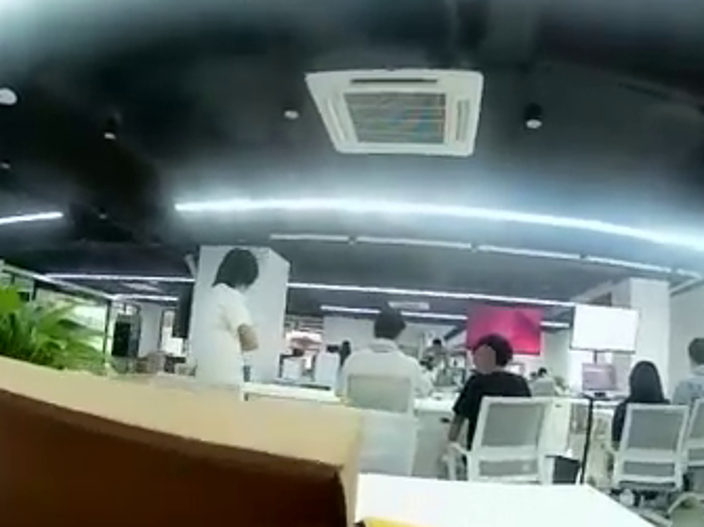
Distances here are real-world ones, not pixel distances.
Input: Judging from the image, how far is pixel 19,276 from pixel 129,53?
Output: 3.83 m
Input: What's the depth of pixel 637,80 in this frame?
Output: 2.10 m
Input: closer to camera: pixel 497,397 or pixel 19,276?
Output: pixel 497,397
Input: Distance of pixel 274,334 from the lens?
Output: 4.60 m
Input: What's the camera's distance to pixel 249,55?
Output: 2.29 m
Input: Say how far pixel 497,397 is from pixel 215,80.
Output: 2.50 m
